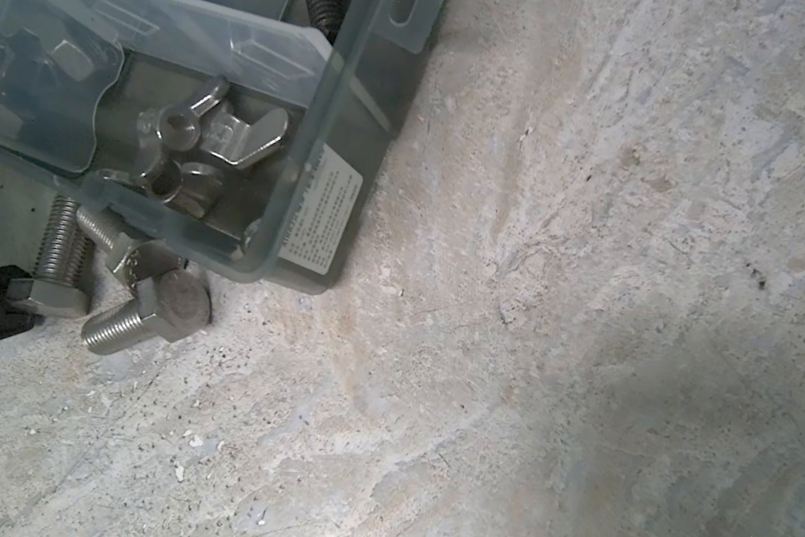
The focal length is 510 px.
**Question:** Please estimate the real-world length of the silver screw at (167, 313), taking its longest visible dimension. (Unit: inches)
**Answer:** 2.1 in end to end.

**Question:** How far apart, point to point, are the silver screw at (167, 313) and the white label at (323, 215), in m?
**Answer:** That's roughly 0.072 m.

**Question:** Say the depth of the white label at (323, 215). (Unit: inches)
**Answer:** 6.5 in.

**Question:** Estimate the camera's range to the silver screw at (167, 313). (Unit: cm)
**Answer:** The silver screw at (167, 313) sits about 18.5 cm away.

